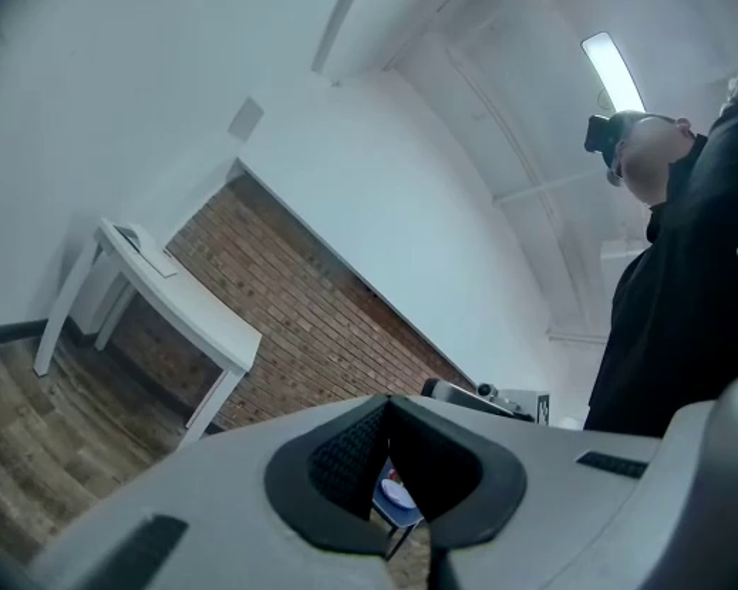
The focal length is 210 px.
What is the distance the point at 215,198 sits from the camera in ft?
3.63

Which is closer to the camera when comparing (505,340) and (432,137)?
(432,137)

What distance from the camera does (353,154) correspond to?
131.4cm

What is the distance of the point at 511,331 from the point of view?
213.0 cm

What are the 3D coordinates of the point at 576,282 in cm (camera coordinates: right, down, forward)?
(258.7, -14.5, 200.7)

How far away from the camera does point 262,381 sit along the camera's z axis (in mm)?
1237

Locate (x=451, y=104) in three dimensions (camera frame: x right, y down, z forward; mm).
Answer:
(731, -1760, 1485)

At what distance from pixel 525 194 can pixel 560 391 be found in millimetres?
3912

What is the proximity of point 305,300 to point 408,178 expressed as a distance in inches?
46.71

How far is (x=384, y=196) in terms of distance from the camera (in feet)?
4.67

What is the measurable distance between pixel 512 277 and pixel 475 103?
183.7cm

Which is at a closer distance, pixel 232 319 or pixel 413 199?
pixel 232 319

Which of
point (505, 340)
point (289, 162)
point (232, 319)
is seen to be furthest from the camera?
point (505, 340)

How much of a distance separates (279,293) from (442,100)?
2.19 meters

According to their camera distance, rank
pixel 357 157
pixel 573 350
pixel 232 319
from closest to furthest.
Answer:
pixel 232 319
pixel 357 157
pixel 573 350

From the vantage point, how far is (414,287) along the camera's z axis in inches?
60.49

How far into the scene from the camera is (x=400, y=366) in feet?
5.46

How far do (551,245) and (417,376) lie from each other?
2.10 metres

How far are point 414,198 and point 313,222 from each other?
805 mm

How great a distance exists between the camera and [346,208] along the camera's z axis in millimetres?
1308

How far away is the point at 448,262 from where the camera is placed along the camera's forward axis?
168.3 centimetres

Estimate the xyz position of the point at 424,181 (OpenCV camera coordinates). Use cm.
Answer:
(44.1, -92.6, 157.7)

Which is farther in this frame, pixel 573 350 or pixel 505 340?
pixel 573 350
